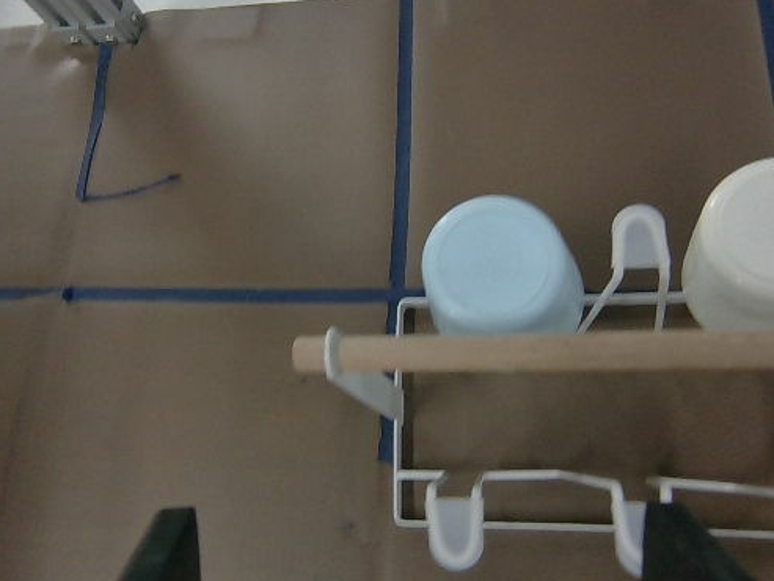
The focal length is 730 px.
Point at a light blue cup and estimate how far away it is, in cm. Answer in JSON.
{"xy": [501, 274], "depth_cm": 29.5}
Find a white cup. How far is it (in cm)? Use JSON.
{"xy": [773, 263], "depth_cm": 27.4}
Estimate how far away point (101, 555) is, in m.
0.448
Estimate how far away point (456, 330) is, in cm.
30.7
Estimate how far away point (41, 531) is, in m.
0.460
